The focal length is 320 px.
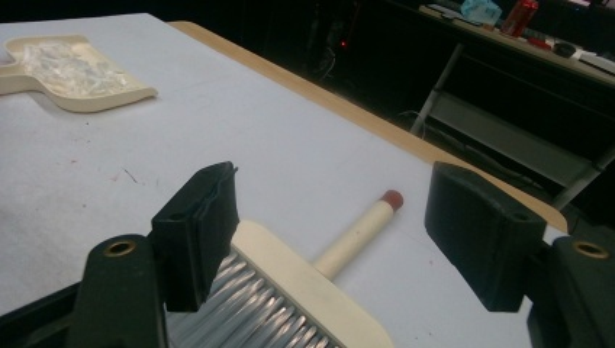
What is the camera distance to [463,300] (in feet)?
0.887

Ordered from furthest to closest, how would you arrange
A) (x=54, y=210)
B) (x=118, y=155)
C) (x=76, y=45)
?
(x=76, y=45)
(x=118, y=155)
(x=54, y=210)

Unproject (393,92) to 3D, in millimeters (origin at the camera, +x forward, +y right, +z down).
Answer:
(1778, 490, -461)

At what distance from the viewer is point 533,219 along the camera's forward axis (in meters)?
0.069

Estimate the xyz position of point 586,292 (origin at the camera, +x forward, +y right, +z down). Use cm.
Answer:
(5.3, 4.8, 2.0)

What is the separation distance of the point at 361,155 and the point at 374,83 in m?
1.585

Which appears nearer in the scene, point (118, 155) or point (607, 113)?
point (118, 155)

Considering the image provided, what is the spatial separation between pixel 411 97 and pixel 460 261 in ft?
5.738

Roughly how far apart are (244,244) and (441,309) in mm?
171

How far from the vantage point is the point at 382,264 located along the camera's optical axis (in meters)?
0.281

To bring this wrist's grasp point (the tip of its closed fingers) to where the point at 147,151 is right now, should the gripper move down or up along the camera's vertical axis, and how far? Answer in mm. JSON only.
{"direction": "up", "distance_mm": 29}

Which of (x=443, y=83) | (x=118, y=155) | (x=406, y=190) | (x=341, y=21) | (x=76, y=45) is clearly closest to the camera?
(x=118, y=155)

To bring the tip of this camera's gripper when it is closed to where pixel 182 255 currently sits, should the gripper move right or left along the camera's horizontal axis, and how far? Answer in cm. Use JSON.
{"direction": "left", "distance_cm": 3.6}

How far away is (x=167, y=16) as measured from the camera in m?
1.339

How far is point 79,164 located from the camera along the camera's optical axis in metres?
0.286

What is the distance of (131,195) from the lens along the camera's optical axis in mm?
274

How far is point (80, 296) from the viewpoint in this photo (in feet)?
0.176

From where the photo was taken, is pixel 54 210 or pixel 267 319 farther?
pixel 54 210

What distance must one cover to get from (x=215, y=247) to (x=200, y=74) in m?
0.452

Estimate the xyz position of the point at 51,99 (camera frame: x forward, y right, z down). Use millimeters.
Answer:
(337, -275, -80)

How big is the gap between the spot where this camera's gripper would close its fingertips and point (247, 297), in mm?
136

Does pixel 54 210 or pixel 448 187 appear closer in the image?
pixel 448 187

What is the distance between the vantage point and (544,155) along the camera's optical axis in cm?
141.0

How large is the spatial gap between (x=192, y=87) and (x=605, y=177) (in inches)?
66.69

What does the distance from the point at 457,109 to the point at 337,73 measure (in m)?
0.789

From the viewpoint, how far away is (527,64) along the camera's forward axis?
0.906 metres

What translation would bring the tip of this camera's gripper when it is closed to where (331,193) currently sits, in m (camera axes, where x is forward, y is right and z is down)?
(0.225, 0.017, 0.015)
